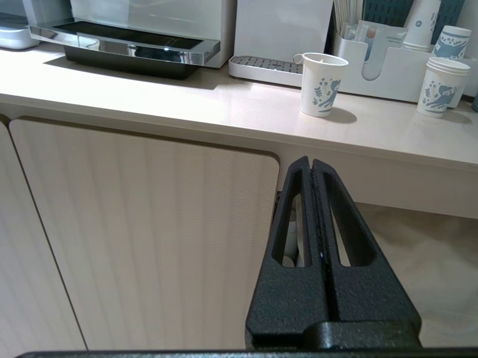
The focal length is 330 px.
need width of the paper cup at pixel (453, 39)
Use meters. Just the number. 0.056
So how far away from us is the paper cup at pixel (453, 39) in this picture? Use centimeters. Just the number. 64.9
